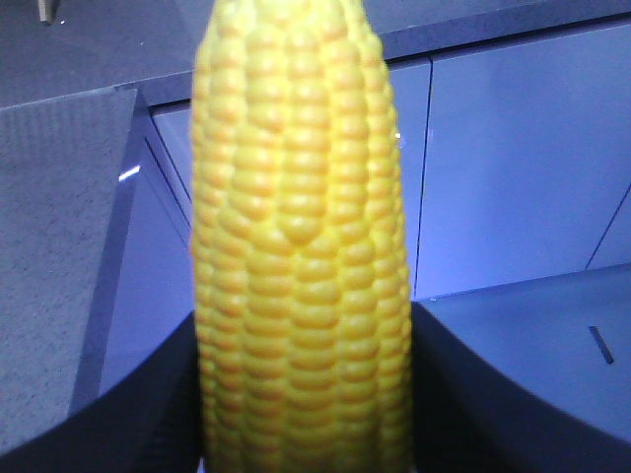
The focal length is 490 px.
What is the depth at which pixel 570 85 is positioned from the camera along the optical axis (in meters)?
0.734

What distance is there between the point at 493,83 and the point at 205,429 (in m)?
0.739

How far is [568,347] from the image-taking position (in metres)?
1.174

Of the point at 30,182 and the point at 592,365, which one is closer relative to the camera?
the point at 30,182

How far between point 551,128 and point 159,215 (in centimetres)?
64.3

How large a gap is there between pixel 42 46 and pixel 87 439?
0.833m

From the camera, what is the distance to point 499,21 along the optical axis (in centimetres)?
63.7

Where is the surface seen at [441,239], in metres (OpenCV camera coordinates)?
(0.295, 0.046, 1.016)

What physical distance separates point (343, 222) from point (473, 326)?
1.267m

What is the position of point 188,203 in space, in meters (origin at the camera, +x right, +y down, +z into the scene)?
(-0.193, -0.026, 0.840)

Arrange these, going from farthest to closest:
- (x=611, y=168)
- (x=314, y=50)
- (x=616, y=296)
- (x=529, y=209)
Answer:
(x=616, y=296) → (x=529, y=209) → (x=611, y=168) → (x=314, y=50)

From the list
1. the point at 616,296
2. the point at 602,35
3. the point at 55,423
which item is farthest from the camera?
the point at 616,296

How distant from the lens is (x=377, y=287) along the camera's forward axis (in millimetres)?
91

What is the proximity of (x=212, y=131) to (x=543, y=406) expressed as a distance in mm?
72

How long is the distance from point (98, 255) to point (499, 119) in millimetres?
626

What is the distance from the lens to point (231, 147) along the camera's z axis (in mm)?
88

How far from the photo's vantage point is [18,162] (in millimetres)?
576

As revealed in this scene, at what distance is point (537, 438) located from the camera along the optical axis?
65 mm

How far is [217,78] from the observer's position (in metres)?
0.089

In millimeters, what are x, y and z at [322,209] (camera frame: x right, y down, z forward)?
(4, -2, 86)

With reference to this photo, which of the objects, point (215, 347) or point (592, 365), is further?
point (592, 365)

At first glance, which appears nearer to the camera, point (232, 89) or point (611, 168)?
point (232, 89)

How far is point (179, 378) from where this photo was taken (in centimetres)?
8.5
